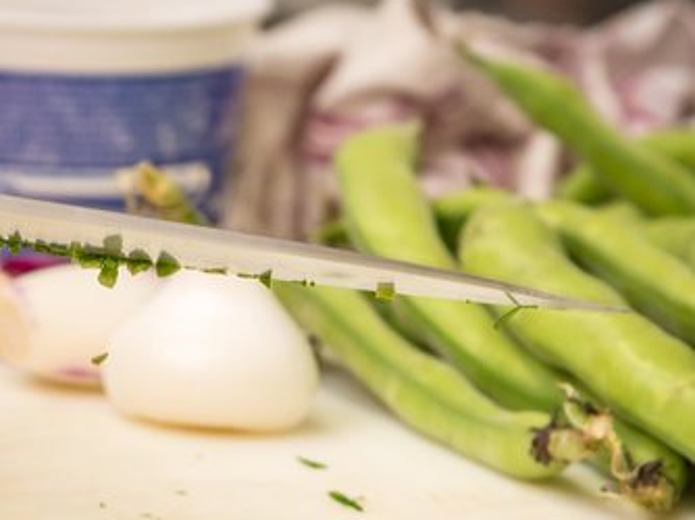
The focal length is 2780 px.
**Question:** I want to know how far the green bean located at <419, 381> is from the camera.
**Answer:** Close to 0.499 m.

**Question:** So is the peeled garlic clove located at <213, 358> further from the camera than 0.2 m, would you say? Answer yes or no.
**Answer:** Yes.

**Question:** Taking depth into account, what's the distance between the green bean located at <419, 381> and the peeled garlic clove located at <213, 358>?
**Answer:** Somewhere around 0.038 m.

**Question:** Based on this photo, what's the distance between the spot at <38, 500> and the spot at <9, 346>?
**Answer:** 0.059 m

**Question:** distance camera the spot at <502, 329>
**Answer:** It's roughly 0.492 m from the lens.

